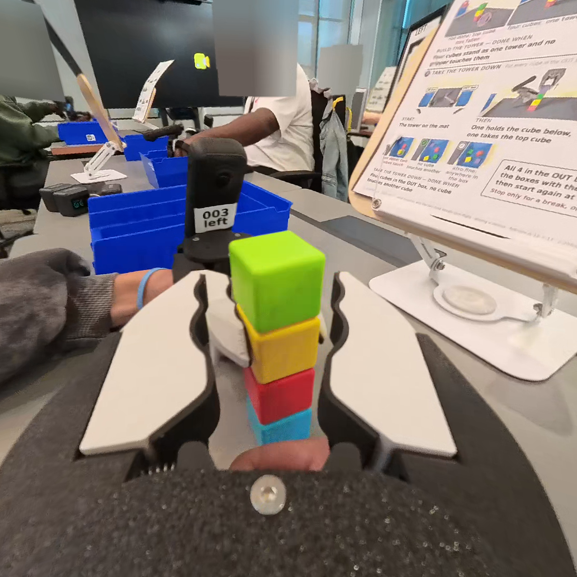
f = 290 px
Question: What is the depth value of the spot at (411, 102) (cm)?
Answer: I'd estimate 35.9cm.

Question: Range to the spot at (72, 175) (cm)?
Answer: About 113.0cm.

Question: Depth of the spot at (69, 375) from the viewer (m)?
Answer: That's 0.285m.

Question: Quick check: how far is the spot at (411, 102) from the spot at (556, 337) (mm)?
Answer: It's about 321mm.

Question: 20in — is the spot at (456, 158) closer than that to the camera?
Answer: Yes.

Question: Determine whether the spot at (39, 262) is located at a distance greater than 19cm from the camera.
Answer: Yes.

